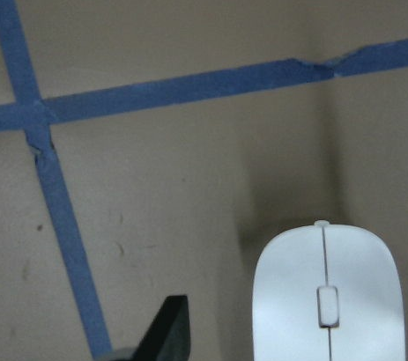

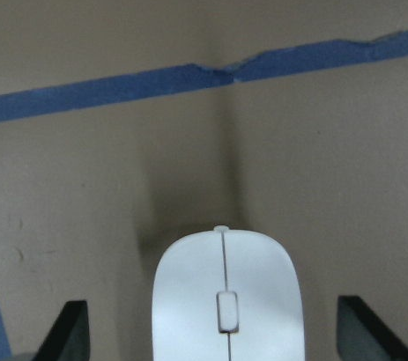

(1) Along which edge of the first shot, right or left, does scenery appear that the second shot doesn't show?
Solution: Left.
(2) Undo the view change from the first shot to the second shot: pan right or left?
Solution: Left.
